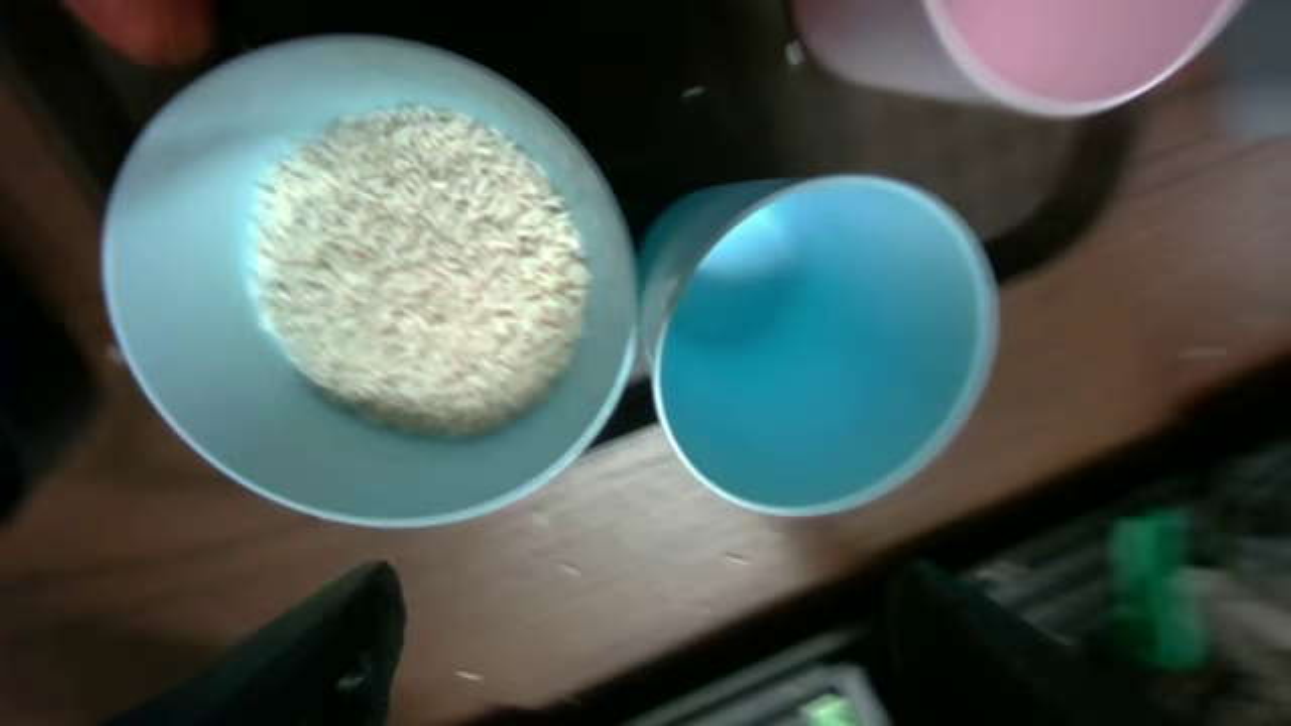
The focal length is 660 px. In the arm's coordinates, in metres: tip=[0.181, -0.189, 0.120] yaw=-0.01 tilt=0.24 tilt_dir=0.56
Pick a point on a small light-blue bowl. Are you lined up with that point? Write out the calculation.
Small light-blue bowl: at (819, 345)
Going straight down, the gripper lands at: (583, 391)
Gap right in the picture ~ 0.073 m
Gap up in the picture ~ 0.004 m
Picture right, in the arm's axes = (cos(yaw), sin(yaw)) = (cos(-0.01), sin(-0.01)) = (1.000, -0.010)
Picture up, in the arm's axes = (-sin(yaw), cos(yaw)) = (0.010, 1.000)
Move = gap right * picture right + gap up * picture up = 0.073 * (1.000, -0.010) + 0.004 * (0.010, 1.000) = (0.073, 0.003) m
New position = tip + move = (0.181, -0.189) + (0.073, 0.003) = (0.254, -0.186) m
Length of the move = sqrt(0.073**2 + 0.003**2) = 0.073 m
Lined up (within 0.02 m)? 0.073 >= 0.02, so no
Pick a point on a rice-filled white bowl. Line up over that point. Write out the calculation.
Rice-filled white bowl: at (374, 273)
Going straight down, the gripper lands at: (583, 391)
Gap right in the picture ~ -0.054 m
Gap up in the picture ~ 0.026 m
Picture right, in the arm's axes = (cos(yaw), sin(yaw)) = (cos(-0.01), sin(-0.01)) = (1.000, -0.010)
Picture up, in the arm's axes = (-sin(yaw), cos(yaw)) = (0.010, 1.000)
Move = gap right * picture right + gap up * picture up = -0.054 * (1.000, -0.010) + 0.026 * (0.010, 1.000) = (-0.054, 0.027) m
New position = tip + move = (0.181, -0.189) + (-0.054, 0.027) = (0.127, -0.162) m
Length of the move = sqrt((-0.054)**2 + 0.027**2) = 0.060 m
Lined up before the move (within 0.02 m)? 0.060 >= 0.02, so no
